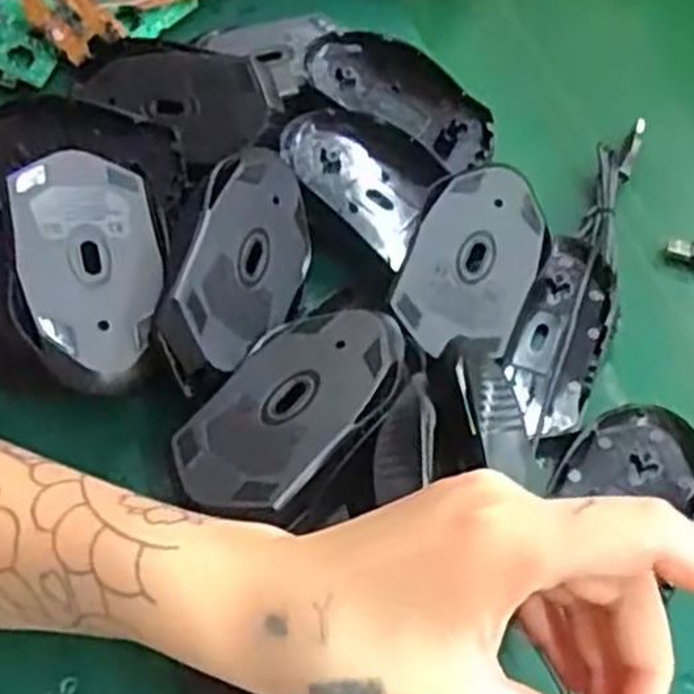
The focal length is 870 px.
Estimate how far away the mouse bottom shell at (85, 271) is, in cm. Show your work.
Edges: (59, 151), (117, 392)
True size ≈ 10.5 cm
Size in pixels = √((117 - 59)² + (392 - 151)²) = 248 px
Depth = focal length · true size / size in pixels = 870 · 10.5 / 248 = 36.8 cm
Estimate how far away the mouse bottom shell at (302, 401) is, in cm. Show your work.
Edges: (196, 505), (388, 315)
True size ≈ 10.9 cm
Size in pixels = √((388 - 196)² + (505 - 315)²) = 270 px
Depth = focal length · true size / size in pixels = 870 · 10.9 / 270 = 35.1 cm
